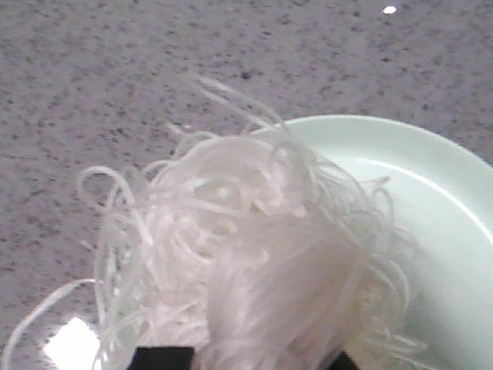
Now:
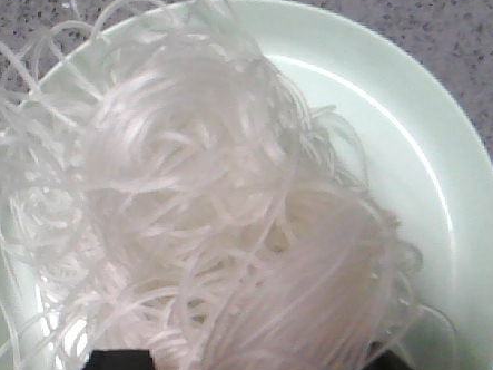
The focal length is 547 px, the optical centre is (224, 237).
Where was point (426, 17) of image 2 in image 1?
[490, 119]
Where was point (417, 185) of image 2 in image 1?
[490, 264]
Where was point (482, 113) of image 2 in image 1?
out of view
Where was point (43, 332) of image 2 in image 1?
out of view
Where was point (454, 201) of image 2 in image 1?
out of view
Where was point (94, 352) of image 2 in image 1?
on the gripper
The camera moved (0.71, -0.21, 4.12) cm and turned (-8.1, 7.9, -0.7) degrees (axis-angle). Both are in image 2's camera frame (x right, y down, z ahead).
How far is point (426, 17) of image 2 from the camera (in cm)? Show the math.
Same point in image 1: (490, 119)
Lens distortion: small
Without the rotation = (490, 119) rotated by (8.1, -7.9, 0.7) degrees = (412, 47)
Disparity in y = 47 - 17 = 30 px
Pixels from centre = 47 - 237 = -190 px
Depth = (focal length * move down - pixels from centre * move ahead) / disparity = (547 * (-0.21) - (-190) * 4.12) / 30 = (-114.87 - (-782.8)) / 30 = 667.93 / 30 = 22.3 cm
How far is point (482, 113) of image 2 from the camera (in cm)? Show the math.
Same point in image 1: out of view, so can't triangulate
Depth by eye ~ 22.1 cm
